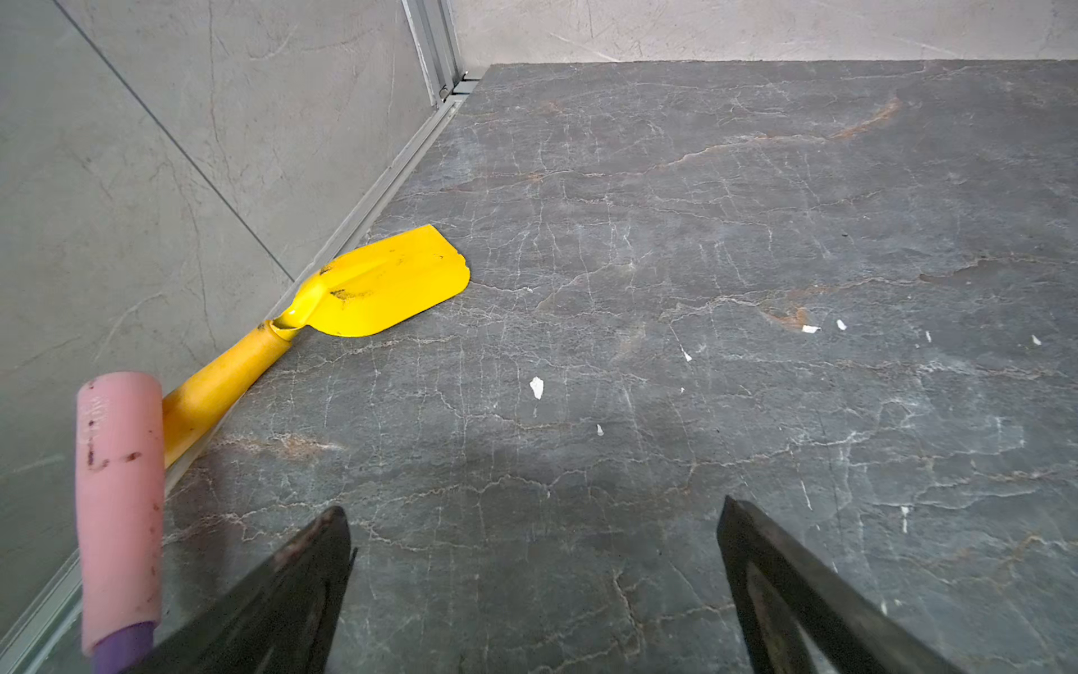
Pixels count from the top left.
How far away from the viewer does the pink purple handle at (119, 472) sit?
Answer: It's 0.139 m away.
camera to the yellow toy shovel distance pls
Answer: It's roughly 0.197 m from the lens.
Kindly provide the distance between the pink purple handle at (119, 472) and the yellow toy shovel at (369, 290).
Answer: Estimated: 0.111 m.
